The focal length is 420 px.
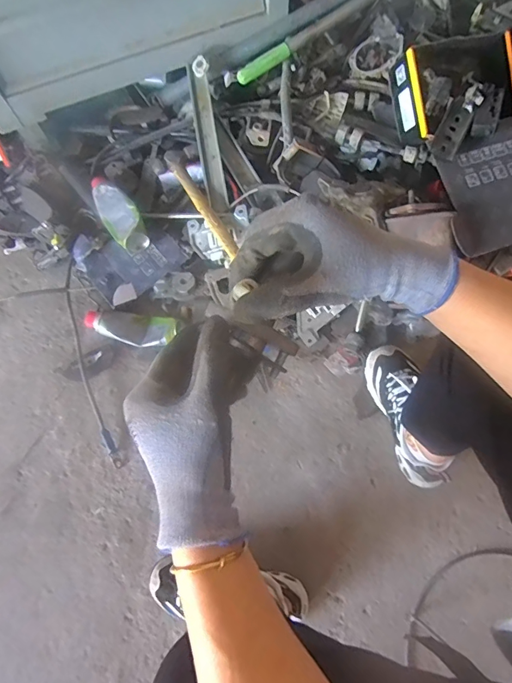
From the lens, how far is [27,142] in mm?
948

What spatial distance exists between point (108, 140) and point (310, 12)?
532 mm

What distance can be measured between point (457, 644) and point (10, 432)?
2.922ft

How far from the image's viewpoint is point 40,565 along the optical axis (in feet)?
2.494

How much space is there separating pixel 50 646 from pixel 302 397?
0.613 meters

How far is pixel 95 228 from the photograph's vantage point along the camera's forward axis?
0.920 meters

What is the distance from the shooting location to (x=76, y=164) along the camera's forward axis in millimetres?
965

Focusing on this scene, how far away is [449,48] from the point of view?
0.848m

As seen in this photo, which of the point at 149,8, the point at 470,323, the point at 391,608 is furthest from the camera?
the point at 149,8

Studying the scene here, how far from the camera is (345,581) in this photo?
750 mm

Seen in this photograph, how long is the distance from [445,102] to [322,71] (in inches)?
10.52

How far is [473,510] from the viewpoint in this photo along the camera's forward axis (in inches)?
30.54

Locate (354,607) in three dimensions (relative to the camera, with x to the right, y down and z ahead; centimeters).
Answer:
(17.1, 46.1, 73.5)

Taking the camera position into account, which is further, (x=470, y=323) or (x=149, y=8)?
(x=149, y=8)

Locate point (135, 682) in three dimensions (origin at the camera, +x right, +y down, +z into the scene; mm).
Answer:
(-200, 566, 704)

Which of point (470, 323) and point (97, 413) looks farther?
point (97, 413)

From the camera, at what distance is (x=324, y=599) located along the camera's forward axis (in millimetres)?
741

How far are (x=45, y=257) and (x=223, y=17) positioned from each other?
0.627 meters

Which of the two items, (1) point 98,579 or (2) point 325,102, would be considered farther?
(2) point 325,102

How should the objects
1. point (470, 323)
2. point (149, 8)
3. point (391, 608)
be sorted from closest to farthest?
point (470, 323) → point (391, 608) → point (149, 8)

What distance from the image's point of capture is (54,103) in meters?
0.900

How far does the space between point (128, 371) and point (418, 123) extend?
750 millimetres

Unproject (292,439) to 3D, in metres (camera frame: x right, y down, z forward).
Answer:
(0.072, 0.193, 0.831)
